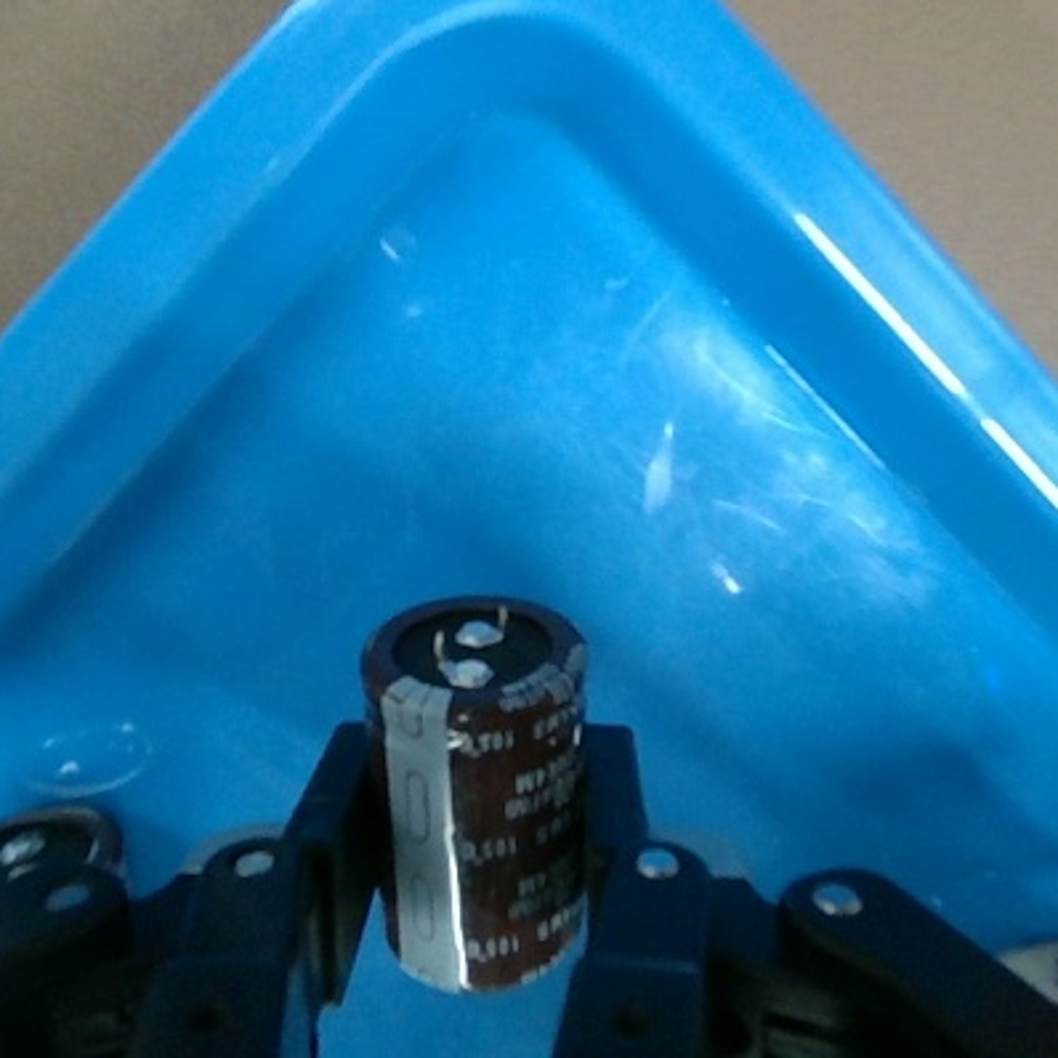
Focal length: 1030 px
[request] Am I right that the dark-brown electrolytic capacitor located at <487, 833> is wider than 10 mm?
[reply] yes
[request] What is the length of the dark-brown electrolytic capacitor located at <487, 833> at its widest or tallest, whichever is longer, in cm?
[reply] 5.1 cm
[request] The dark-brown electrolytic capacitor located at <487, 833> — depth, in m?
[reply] 0.127 m
